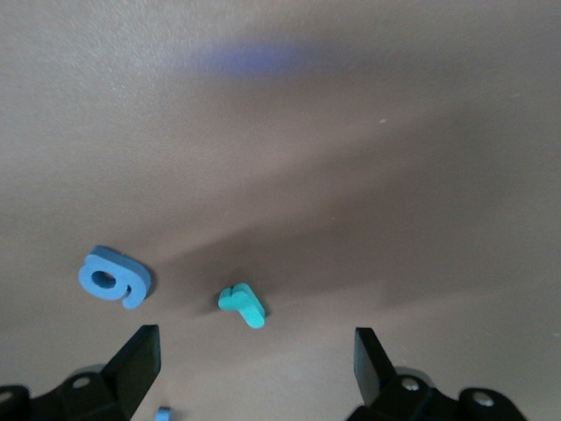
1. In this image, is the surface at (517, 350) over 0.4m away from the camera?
Nope.
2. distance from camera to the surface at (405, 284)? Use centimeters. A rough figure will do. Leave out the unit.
18
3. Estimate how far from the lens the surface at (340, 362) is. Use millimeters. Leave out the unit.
202
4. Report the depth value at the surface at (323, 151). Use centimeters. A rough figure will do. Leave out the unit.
15
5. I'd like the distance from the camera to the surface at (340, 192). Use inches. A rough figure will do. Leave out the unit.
6
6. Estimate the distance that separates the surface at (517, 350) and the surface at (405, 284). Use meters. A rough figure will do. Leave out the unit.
0.09
